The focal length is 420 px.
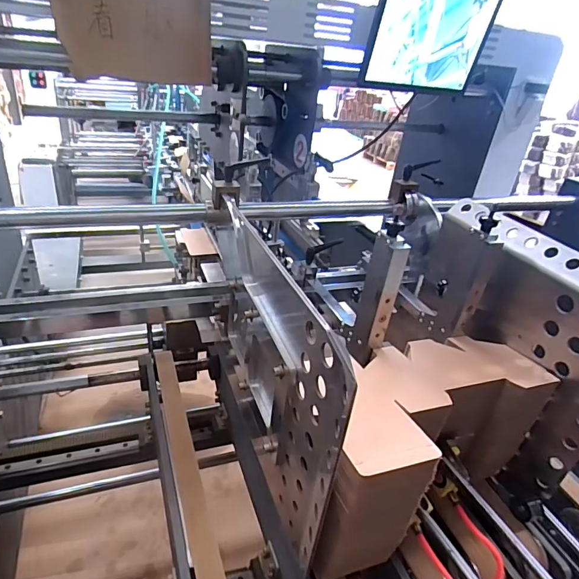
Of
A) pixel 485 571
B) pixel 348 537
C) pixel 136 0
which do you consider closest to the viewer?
pixel 348 537

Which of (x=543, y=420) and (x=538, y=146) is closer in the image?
(x=543, y=420)

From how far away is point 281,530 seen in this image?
2.260ft

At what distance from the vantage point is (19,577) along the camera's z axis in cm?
119.5

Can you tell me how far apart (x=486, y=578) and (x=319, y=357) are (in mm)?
453

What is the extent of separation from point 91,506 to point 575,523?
1325 millimetres

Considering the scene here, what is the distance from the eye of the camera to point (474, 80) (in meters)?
1.28

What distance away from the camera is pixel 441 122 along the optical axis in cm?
145.6

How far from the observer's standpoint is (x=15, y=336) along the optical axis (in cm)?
125.7

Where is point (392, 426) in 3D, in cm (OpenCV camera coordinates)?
(13.4, 18.0, 56.1)

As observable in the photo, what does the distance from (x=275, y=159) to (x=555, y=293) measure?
0.90 m

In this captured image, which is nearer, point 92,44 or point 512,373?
point 512,373

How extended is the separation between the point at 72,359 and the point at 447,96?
141.0 centimetres

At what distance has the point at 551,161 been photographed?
2409 mm

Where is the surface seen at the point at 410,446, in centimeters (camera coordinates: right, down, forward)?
(14.9, 19.5, 53.3)

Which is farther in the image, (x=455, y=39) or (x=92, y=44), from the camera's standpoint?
(x=455, y=39)

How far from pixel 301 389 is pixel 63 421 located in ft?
5.06

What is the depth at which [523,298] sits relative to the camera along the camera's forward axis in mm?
721

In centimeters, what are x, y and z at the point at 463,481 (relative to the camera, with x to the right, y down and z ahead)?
(25.5, 28.4, 63.7)

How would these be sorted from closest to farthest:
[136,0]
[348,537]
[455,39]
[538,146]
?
[348,537], [136,0], [455,39], [538,146]

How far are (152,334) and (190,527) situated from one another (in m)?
0.64

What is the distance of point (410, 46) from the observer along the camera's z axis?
3.392 feet

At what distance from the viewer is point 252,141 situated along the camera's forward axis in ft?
5.01
